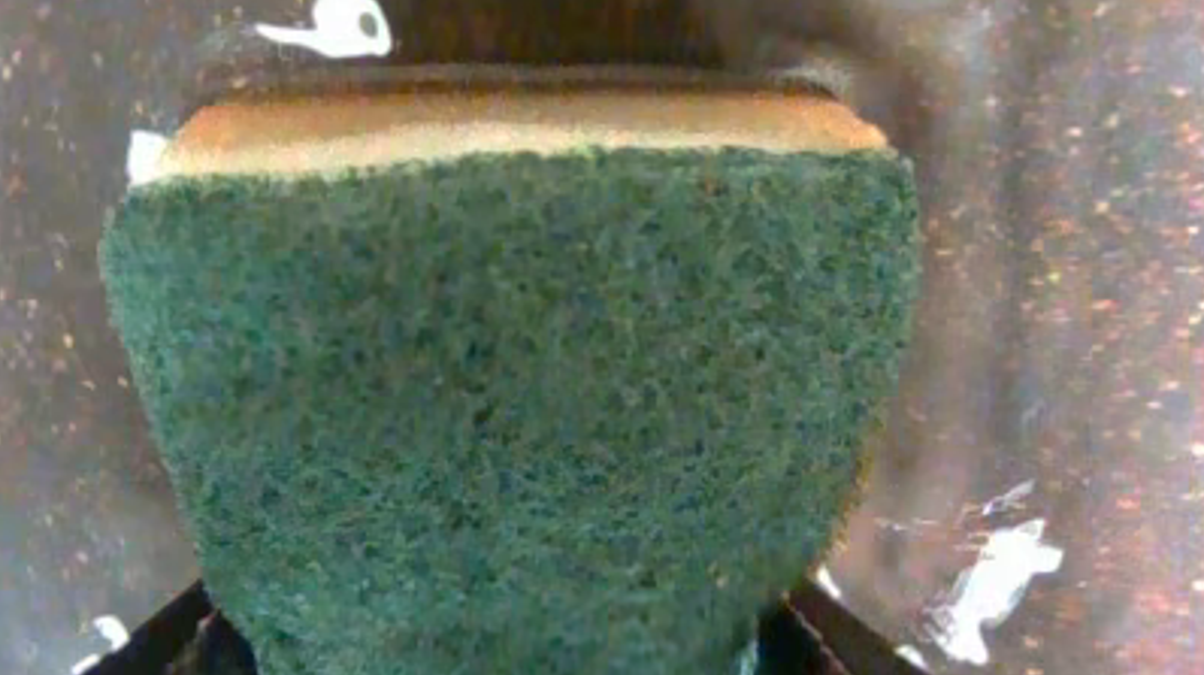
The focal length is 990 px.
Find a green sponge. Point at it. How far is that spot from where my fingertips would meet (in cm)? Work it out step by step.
Where the fingertips would meet: at (500, 620), depth: about 9.5 cm
Green sponge: at (512, 416), depth: about 6.9 cm
Forward = object depth - fingertip depth = 6.9 - 9.5 = -2.6 cm
Right of the fingertips: about 0.1 cm
Down from the fingertips: about -2.4 cm
Straight-line distance = sqrt(forward^2 + right^2 + down^2) = sqrt((-2.6)^2 + 0.1^2 + (-2.4)^2) = 3.5 cm
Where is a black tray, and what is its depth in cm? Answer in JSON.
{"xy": [1181, 174], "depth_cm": 9.1}
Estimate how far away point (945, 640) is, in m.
0.108
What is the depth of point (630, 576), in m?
0.075
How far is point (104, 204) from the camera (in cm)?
9.3
